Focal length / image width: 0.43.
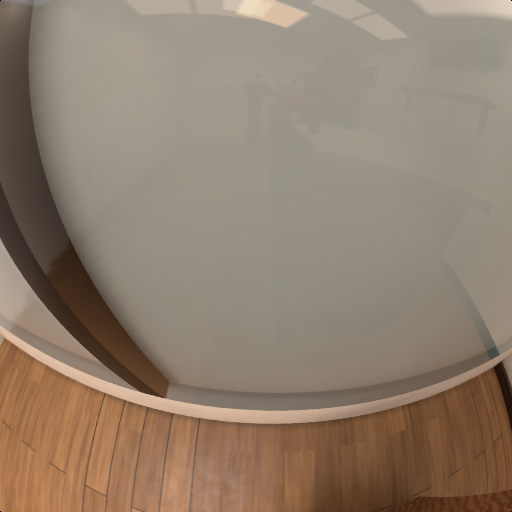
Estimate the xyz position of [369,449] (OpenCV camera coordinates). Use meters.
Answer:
(0.576, 0.982, 0.683)

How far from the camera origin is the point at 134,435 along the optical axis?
698mm

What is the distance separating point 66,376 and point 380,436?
1.836 metres

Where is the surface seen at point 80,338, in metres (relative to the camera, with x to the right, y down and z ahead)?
(-0.212, 0.100, 0.190)

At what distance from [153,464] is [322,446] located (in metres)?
0.817

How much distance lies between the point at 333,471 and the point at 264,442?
38.4 centimetres

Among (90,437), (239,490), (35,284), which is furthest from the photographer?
(90,437)

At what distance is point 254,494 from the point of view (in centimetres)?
54.6

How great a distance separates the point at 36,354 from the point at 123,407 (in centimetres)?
58.6

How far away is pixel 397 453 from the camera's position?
0.626 meters

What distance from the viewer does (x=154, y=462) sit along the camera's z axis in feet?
2.008

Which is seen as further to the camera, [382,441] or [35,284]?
[382,441]

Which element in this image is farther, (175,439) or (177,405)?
(175,439)

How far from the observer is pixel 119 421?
2.408 feet

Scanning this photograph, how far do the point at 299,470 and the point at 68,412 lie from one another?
126.9 cm

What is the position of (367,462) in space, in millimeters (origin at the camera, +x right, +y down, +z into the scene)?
(555, 1028, 627)

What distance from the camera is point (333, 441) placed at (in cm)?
74.8

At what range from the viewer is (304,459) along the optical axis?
0.687m

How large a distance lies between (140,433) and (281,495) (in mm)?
734

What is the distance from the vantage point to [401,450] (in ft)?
2.079

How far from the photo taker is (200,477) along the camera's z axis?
1.951 feet

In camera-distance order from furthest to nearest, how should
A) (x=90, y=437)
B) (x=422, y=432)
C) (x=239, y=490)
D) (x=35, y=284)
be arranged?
(x=422, y=432) → (x=90, y=437) → (x=239, y=490) → (x=35, y=284)
